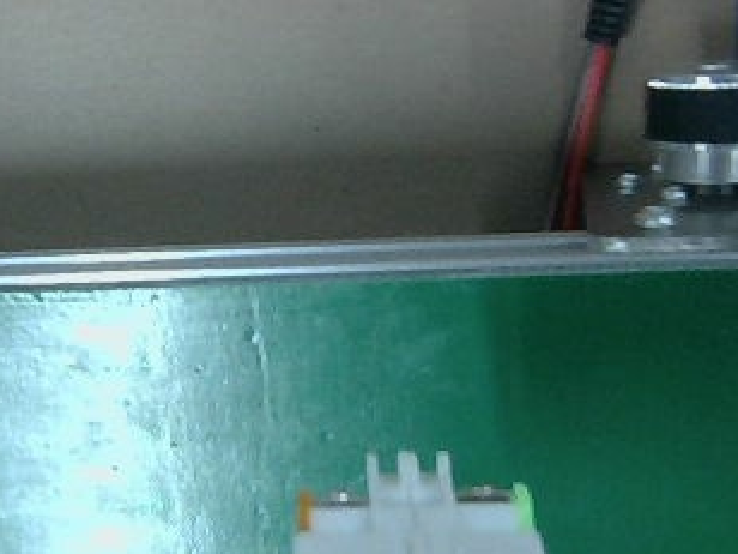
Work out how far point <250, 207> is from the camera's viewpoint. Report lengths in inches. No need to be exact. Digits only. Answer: 11
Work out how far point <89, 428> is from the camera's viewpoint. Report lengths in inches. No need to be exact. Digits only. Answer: 9
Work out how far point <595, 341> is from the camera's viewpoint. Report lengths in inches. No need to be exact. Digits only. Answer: 8
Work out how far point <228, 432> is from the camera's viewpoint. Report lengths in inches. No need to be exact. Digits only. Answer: 9
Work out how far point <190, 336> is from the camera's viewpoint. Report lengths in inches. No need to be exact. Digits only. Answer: 8
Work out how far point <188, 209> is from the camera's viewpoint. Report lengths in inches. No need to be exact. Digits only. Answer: 11
